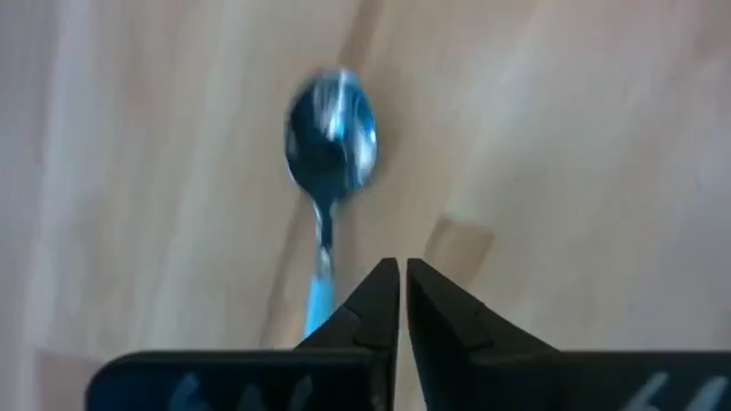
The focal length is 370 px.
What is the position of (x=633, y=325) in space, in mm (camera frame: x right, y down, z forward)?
(113, 50, 156)

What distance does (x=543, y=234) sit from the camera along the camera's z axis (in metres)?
0.140

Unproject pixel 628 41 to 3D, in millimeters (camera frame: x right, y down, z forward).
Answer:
(86, -55, 120)

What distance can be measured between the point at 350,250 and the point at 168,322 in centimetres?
7.9

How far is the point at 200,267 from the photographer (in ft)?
0.457

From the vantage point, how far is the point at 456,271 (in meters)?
0.144

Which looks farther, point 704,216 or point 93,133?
point 704,216

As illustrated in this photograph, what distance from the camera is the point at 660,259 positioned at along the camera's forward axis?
0.147m

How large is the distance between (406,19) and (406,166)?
47 mm

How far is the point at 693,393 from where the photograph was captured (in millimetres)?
36

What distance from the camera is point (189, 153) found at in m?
0.125

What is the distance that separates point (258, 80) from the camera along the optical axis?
0.389ft

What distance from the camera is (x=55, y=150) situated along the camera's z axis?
4.85 inches

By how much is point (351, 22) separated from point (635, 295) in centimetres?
15.3

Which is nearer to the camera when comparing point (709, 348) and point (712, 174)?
point (712, 174)

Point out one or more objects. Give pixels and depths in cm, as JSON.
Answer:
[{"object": "teal-handled spoon", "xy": [331, 129], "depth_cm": 11.9}]

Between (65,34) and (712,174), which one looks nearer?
(65,34)
